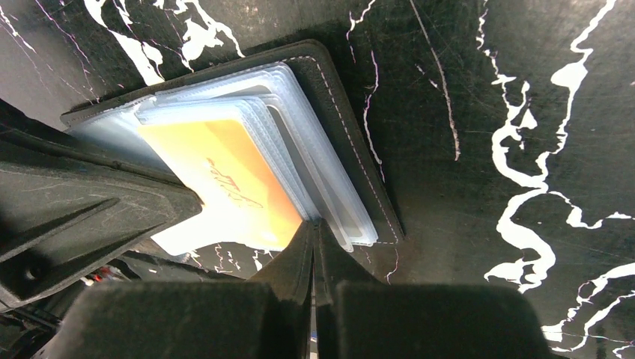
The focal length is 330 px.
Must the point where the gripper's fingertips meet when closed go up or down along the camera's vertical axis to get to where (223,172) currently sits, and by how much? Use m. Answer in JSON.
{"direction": "up", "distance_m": 0.023}

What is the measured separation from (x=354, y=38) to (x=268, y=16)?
2.7 cm

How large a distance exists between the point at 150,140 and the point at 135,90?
2.3 cm

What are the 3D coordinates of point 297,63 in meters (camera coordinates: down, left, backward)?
(-0.037, 0.006, -0.099)

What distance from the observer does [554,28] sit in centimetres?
7.7

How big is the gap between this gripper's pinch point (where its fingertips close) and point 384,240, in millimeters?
35

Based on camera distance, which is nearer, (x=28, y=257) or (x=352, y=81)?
(x=352, y=81)

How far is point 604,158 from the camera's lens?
3.76 inches

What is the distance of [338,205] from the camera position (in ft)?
0.451

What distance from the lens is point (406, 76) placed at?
97mm

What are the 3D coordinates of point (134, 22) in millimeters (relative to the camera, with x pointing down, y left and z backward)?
(-57, 65, -114)

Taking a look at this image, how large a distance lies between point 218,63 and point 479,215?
0.115 metres

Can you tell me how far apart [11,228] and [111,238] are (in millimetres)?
34

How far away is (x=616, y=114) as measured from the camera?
0.281ft

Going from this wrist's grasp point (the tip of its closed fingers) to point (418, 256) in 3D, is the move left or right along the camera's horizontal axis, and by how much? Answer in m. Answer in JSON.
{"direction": "right", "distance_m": 0.052}

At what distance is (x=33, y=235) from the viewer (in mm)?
128

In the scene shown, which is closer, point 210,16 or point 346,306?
point 346,306

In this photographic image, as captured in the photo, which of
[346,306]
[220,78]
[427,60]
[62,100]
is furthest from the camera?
[62,100]

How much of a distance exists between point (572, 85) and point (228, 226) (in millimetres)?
152

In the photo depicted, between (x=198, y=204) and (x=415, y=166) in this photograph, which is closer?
(x=415, y=166)

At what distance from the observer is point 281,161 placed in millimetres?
122

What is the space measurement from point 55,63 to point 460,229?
19.4cm

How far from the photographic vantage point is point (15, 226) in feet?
0.418

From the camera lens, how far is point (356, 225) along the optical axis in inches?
5.71

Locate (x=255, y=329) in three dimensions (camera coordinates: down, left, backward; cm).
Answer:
(1.5, 0.6, -3.3)

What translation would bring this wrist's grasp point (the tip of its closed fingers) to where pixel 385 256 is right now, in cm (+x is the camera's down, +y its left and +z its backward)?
(2.0, -3.7, -2.2)

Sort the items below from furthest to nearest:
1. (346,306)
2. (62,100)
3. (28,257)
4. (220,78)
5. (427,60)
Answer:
1. (62,100)
2. (28,257)
3. (220,78)
4. (427,60)
5. (346,306)
